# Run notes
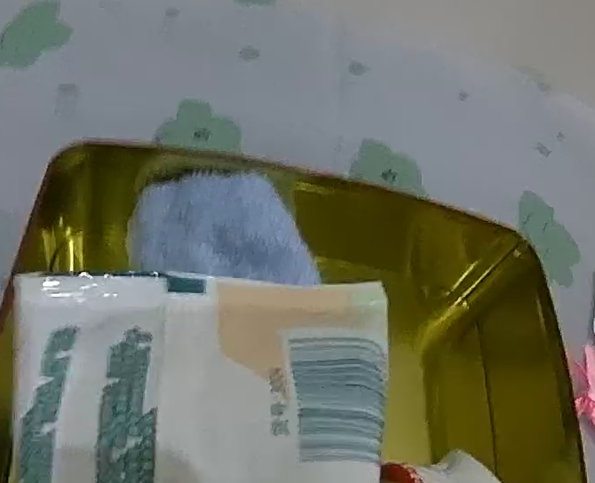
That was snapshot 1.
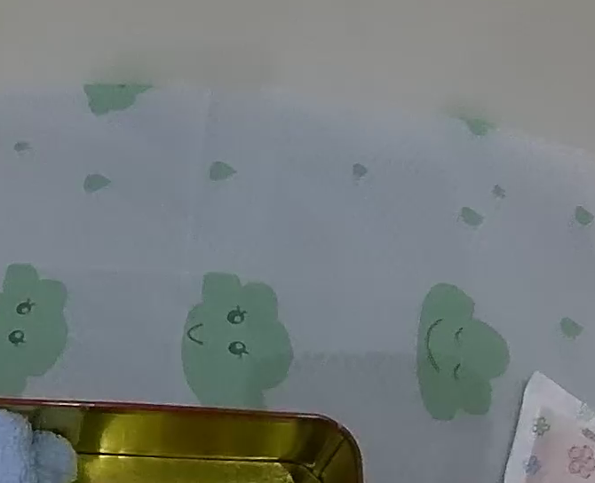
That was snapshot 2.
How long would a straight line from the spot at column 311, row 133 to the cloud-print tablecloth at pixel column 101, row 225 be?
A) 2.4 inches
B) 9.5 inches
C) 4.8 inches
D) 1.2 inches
C)
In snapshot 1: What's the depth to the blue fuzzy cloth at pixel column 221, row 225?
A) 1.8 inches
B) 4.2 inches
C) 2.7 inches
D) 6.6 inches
D)
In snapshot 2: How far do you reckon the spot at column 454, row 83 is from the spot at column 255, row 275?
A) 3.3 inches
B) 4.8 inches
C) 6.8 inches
C)
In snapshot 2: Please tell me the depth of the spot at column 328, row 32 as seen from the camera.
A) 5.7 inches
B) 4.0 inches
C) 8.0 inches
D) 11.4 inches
D)
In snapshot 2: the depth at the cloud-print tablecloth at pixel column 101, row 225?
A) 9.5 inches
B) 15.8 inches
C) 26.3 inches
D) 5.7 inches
A)
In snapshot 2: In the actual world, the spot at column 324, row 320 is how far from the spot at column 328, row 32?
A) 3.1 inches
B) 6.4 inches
B)
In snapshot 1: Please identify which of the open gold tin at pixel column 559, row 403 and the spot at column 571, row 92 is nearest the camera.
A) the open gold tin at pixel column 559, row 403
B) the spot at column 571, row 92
A)
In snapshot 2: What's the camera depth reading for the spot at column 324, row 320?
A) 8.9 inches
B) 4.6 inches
A)
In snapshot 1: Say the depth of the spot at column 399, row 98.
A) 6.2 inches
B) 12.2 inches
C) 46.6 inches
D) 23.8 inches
B)
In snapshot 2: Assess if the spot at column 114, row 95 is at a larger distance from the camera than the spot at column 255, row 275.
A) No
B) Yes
B)
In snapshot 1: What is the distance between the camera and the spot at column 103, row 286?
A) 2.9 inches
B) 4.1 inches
B)
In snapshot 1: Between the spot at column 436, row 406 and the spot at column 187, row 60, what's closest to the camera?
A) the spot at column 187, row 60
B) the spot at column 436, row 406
B)
